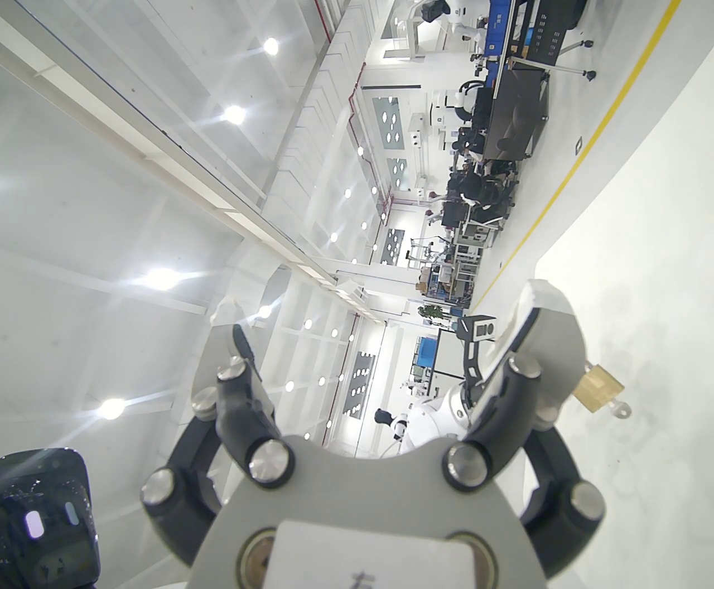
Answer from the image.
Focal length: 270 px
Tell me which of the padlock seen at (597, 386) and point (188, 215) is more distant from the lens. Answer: Point (188, 215).
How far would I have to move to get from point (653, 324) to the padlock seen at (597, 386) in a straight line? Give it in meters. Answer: 0.10 metres.
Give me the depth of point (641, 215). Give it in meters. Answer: 0.35 metres.
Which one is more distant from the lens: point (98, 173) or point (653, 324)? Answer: Point (98, 173).
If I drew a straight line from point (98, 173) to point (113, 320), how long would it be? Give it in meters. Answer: 1.61 metres.
